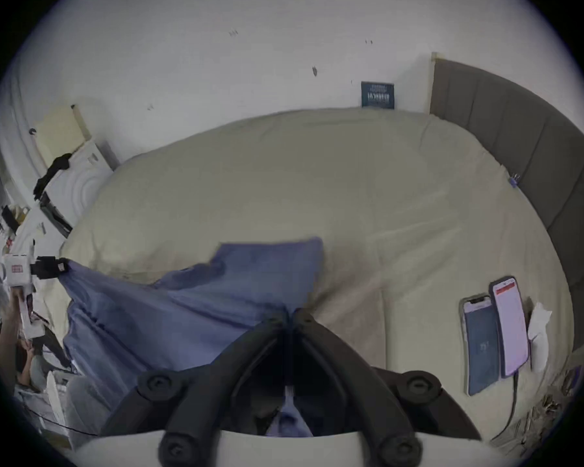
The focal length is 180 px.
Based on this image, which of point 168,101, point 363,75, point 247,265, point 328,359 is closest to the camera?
point 328,359

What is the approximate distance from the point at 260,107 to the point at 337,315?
0.967 meters

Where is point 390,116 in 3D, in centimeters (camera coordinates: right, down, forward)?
(39.4, -46.7, 57.3)

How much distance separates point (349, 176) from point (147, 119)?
1.277 m

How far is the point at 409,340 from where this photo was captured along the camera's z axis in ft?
0.568

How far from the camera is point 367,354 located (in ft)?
0.578

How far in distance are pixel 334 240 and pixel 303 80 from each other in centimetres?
84.0

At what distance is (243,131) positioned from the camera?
0.653 m

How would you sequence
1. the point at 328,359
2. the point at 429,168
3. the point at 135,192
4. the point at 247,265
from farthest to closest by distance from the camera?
the point at 135,192
the point at 429,168
the point at 247,265
the point at 328,359

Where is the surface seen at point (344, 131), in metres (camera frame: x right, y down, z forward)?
(0.163, -0.314, 0.500)

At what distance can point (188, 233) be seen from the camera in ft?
1.092

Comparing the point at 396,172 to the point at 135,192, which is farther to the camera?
the point at 135,192

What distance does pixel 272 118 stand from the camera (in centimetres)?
70.4

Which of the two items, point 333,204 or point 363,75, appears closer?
point 333,204

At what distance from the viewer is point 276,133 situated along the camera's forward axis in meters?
0.564

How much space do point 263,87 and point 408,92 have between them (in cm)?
74.1

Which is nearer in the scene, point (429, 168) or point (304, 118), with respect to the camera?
point (429, 168)

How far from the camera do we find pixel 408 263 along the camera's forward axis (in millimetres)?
228

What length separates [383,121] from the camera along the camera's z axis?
0.531 meters

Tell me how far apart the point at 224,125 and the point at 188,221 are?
0.686m

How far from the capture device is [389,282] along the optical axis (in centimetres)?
22.1

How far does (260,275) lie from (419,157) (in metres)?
0.450

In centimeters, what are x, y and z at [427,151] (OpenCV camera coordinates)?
(36.1, -21.5, 37.1)
